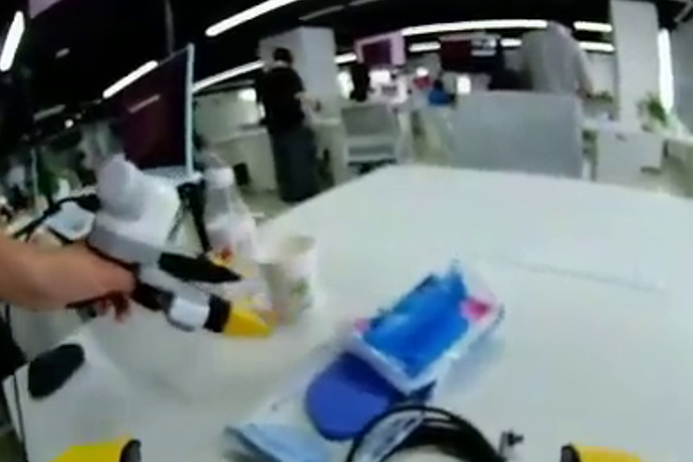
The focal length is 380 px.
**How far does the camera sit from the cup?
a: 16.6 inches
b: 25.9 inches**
a: 16.6 inches

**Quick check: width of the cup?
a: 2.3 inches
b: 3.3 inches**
a: 2.3 inches

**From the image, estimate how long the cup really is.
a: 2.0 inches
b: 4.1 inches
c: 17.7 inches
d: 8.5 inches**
b: 4.1 inches

